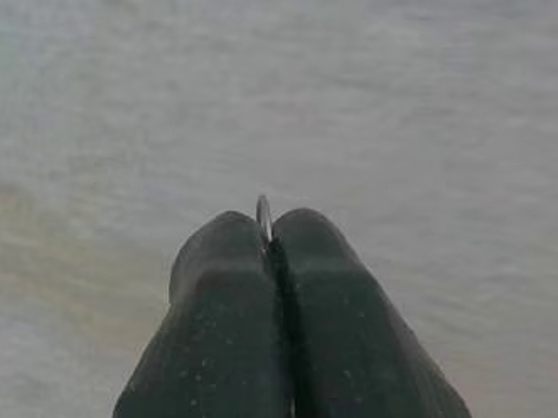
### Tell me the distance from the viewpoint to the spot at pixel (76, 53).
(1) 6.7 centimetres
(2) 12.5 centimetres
(2) 12.5 centimetres

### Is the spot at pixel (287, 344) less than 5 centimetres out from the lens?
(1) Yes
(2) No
(2) No

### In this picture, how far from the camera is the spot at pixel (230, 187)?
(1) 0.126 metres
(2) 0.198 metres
(1) 0.126 metres

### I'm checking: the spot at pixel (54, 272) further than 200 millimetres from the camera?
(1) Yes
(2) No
(2) No

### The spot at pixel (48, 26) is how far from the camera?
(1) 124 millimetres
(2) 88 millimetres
(1) 124 millimetres

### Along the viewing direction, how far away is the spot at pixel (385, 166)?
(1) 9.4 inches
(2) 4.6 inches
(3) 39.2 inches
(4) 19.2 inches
(2) 4.6 inches

